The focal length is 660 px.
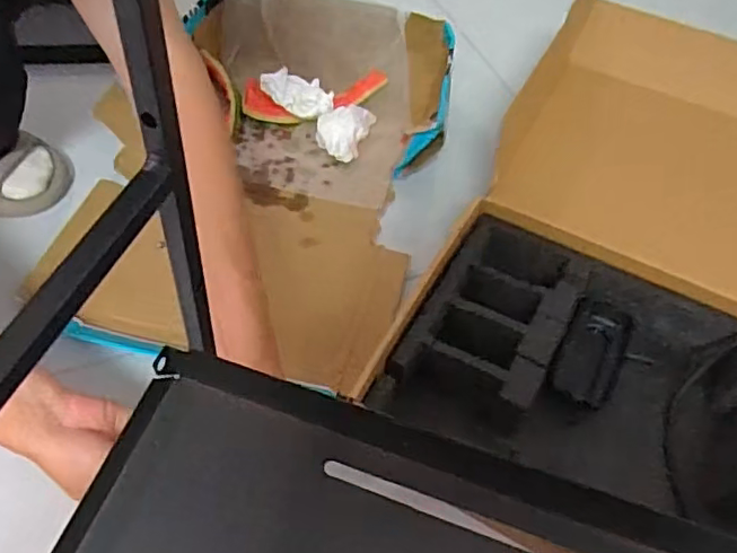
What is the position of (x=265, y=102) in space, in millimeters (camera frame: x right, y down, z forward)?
(-127, -215, 813)

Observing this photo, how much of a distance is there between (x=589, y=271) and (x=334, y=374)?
0.252 metres

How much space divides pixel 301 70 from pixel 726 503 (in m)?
0.673

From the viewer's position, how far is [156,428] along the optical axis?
267mm

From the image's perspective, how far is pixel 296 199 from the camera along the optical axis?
2.434 ft

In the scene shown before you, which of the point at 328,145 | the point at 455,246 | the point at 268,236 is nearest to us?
the point at 455,246

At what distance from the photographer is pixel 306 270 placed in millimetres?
668

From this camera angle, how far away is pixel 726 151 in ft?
2.455

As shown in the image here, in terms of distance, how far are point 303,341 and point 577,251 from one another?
26.9 cm

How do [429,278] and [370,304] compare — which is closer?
[429,278]

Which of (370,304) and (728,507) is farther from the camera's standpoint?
(370,304)

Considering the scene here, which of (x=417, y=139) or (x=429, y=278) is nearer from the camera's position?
(x=429, y=278)

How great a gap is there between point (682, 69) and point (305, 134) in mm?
449

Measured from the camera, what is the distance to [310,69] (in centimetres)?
86.7

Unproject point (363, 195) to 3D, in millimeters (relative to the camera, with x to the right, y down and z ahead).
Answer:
(-6, -92, 755)

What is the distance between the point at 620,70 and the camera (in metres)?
0.789

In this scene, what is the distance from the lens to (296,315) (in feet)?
2.081

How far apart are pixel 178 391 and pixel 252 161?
1.726 feet

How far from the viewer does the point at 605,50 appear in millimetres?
787

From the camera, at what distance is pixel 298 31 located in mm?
849

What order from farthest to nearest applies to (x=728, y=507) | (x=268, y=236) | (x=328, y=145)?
(x=328, y=145) → (x=268, y=236) → (x=728, y=507)

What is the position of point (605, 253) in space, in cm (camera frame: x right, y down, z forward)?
(22.0, -2.2, 62.6)

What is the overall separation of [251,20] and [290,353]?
473mm
